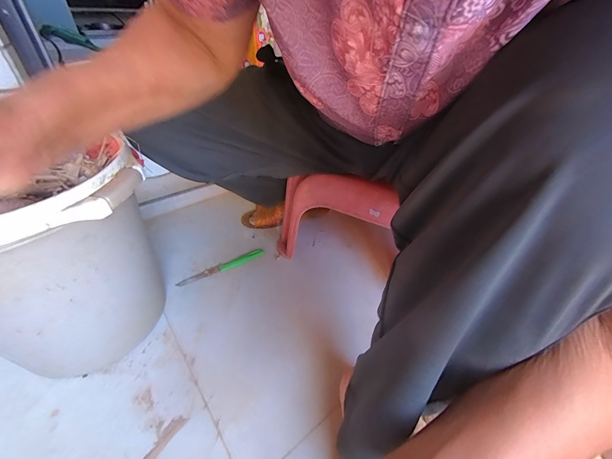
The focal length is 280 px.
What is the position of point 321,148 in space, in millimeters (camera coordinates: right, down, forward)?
(22, -113, 387)

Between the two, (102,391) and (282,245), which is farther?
(282,245)

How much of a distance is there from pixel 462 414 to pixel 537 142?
6.63 inches

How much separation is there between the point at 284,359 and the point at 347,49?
17.02 inches

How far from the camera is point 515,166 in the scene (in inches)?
4.56

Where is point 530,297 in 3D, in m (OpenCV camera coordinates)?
(0.111, 0.033, 0.137)

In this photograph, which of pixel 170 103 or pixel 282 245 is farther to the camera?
pixel 282 245

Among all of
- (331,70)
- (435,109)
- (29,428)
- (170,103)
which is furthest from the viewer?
(29,428)

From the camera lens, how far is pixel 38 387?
15.45 inches

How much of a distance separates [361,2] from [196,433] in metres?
0.47

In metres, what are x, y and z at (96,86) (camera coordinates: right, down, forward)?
(-0.159, -0.108, 0.211)

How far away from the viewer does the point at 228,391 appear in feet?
1.33

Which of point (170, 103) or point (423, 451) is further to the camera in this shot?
point (170, 103)

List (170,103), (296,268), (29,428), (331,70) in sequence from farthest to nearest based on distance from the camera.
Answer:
(296,268) → (29,428) → (170,103) → (331,70)

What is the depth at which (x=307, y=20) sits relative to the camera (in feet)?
0.56

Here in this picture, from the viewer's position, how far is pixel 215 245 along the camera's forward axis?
63.5 centimetres

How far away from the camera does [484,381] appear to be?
18.4 centimetres

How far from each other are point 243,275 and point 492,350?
461 mm

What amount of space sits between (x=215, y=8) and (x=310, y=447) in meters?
0.48

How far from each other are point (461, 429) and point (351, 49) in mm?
236

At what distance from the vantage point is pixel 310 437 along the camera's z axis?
0.36 meters

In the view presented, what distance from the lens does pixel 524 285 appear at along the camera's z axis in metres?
0.14

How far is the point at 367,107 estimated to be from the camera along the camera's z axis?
195mm
